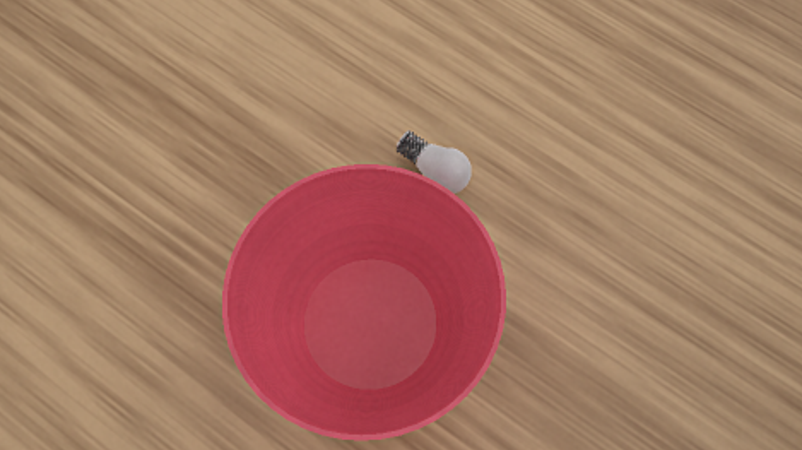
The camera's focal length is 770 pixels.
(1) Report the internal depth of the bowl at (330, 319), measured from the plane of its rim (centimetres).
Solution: 4.8
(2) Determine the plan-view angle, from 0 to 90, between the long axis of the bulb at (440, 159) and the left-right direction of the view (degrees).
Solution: 37
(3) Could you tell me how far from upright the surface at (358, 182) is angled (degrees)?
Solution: 13
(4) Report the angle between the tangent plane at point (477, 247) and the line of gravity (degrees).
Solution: 14
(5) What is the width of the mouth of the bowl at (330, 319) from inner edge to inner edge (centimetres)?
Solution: 10.0
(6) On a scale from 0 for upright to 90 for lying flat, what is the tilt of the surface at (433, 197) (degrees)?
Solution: 12
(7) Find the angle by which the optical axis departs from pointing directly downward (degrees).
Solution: 20
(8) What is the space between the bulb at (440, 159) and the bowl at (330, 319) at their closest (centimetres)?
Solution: 2.4
